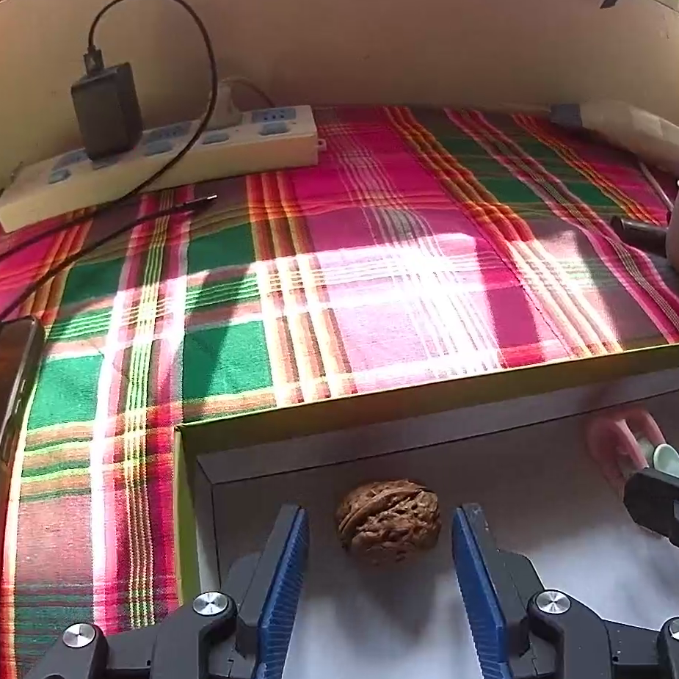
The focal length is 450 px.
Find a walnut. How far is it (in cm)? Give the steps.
Position in the image: (385, 523)
Opposite edges: (337, 526), (438, 517)
Apparent size = √((438 − 337)² + (526 − 517)²) = 101 px
Actual size ≈ 2.8 cm
Distance = focal length × actual size / apparent size = 450 × 2.8 / 101 = 12.5 cm
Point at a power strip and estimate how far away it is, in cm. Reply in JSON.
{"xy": [271, 139], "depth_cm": 26.1}
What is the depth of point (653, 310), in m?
0.215
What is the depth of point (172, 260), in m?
0.214
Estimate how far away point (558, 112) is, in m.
0.371
